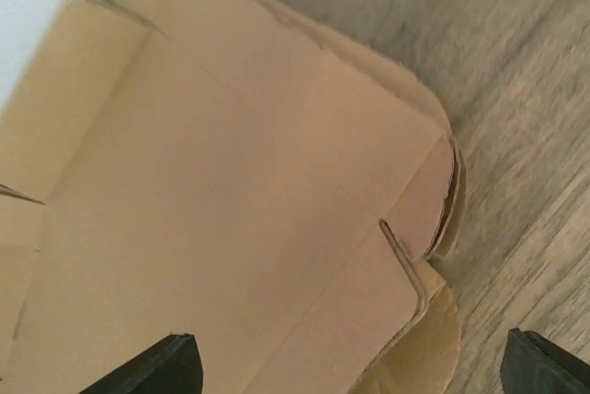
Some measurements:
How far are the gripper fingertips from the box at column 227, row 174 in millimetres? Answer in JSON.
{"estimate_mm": 216}
